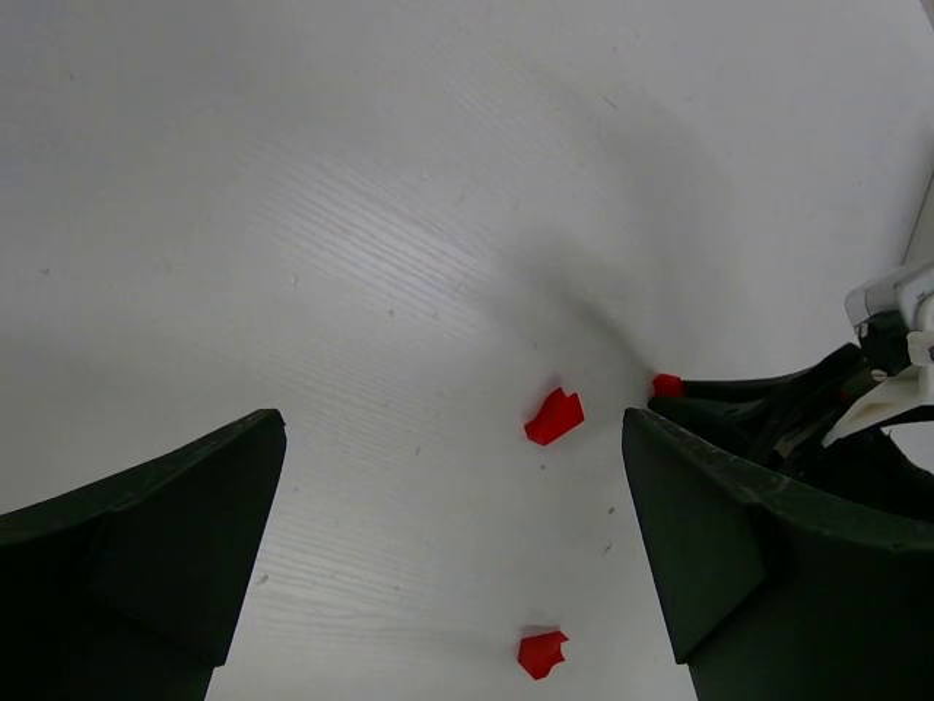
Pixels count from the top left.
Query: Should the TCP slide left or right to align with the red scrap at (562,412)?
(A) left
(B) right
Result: (B)
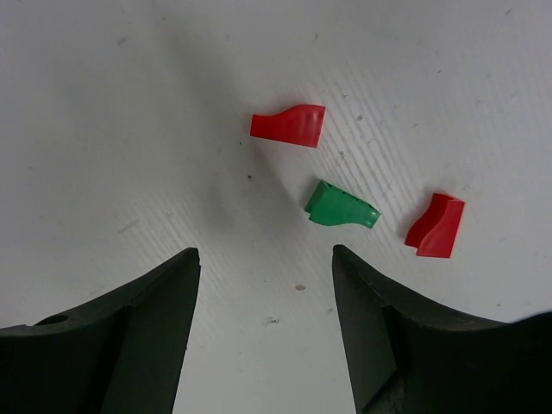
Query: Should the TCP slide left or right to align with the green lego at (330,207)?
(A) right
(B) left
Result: (A)
